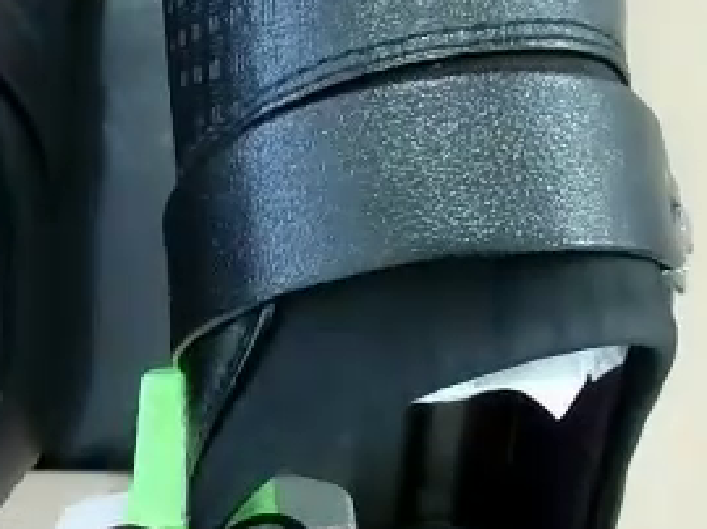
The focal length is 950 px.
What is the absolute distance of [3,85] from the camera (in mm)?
204

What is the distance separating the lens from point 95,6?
27.3 centimetres

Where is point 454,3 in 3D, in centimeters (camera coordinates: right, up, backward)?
(1.2, 3.0, -10.7)

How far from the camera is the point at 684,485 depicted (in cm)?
35.8

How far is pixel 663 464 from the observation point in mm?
359

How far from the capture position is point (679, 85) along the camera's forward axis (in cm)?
37.8

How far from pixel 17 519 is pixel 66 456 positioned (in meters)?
0.076

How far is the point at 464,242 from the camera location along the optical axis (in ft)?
0.331

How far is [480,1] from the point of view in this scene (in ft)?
0.353

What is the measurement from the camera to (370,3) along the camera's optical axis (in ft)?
0.352

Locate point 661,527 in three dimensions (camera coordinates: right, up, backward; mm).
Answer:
(124, -105, -356)

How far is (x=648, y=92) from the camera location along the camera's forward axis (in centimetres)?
37.8

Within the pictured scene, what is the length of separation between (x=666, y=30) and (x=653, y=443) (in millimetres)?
168

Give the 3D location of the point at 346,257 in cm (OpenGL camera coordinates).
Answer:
(-0.1, 0.1, -10.2)
